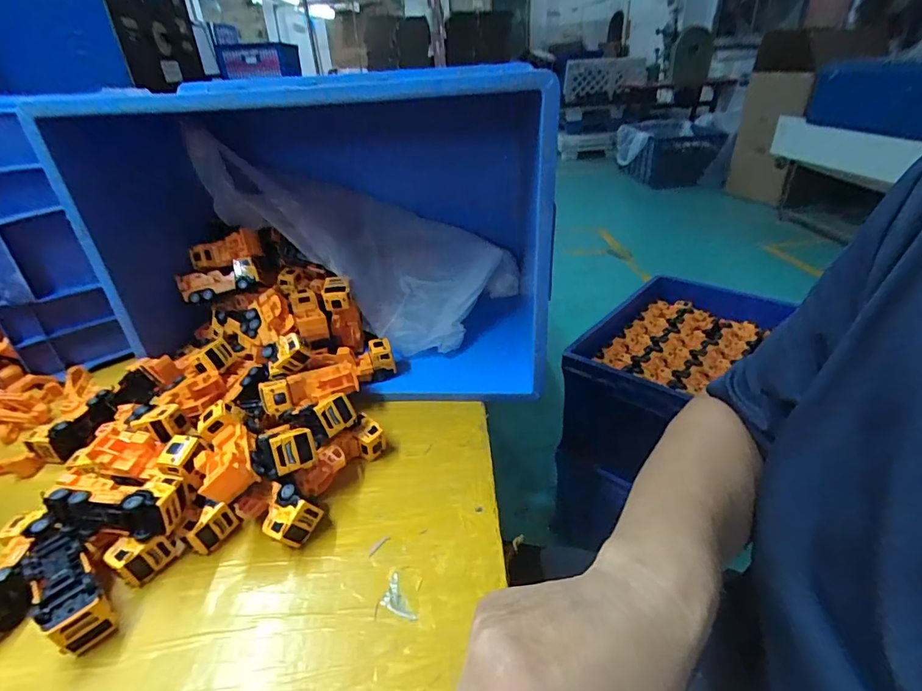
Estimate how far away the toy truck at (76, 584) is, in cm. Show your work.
Opposite edges: (39, 542), (90, 649)
True size ≈ 9.5 cm
Size in the image = √((90 − 39)² + (649 − 542)²) = 119 px
Focal length ≈ 470 px
Distance from the camera = focal length × true size / size in the image = 470 × 9.5 / 119 = 37.5 cm
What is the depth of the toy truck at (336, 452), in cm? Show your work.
Opposite edges: (301, 492), (381, 426)
True size ≈ 10.6 cm
Size in the image = √((381 − 301)² + (492 − 426)²) = 104 px
Distance from the camera = focal length × true size / size in the image = 470 × 10.6 / 104 = 47.9 cm
